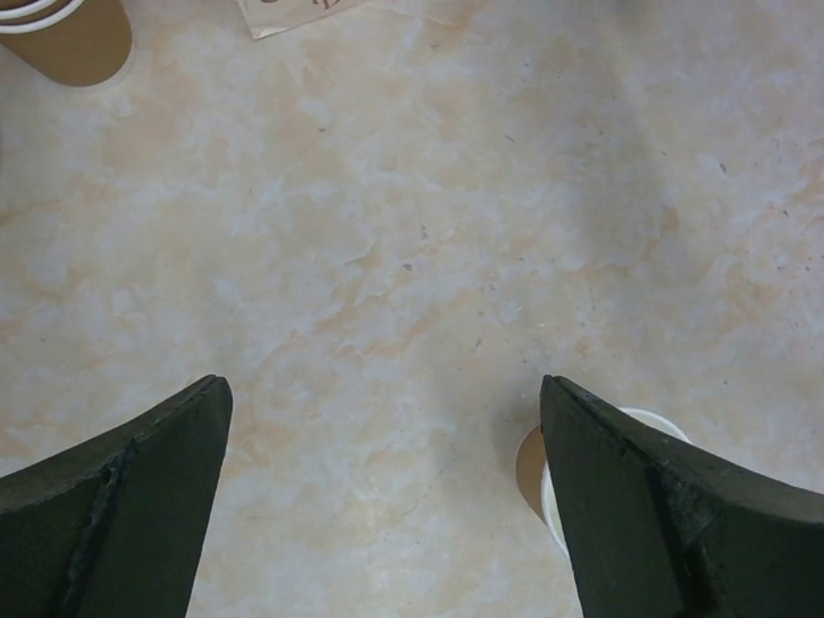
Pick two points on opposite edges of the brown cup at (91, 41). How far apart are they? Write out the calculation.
Actual size ~ 6.3 cm
Opposite edges: (29, 64), (130, 28)
Size in pixels = sqrt((130 - 29)**2 + (64 - 28)**2) = 107 px
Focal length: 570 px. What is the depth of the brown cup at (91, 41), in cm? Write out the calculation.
Depth = focal length * actual size / size in pixels = 570 * 6.3 / 107 = 33.6 cm
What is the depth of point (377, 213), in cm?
38.4
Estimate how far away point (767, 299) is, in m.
0.400
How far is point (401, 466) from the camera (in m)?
0.369
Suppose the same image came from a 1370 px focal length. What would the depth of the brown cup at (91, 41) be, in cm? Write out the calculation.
Depth = focal length * actual size / size in pixels = 1370 * 6.3 / 107 = 80.7 cm
